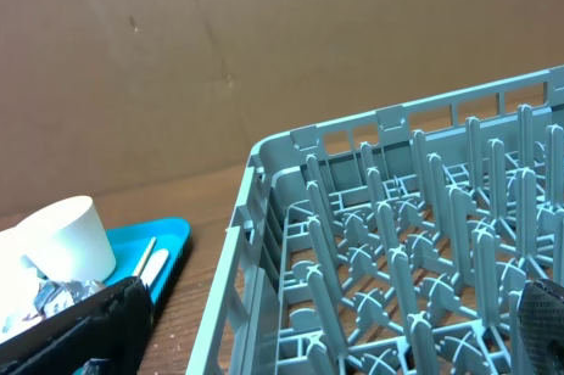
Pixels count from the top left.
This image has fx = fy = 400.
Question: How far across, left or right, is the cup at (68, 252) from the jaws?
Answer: 275 millimetres to the left

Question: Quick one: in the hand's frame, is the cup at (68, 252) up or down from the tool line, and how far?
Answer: 188 millimetres down

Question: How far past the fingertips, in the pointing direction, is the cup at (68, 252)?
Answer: 250 millimetres

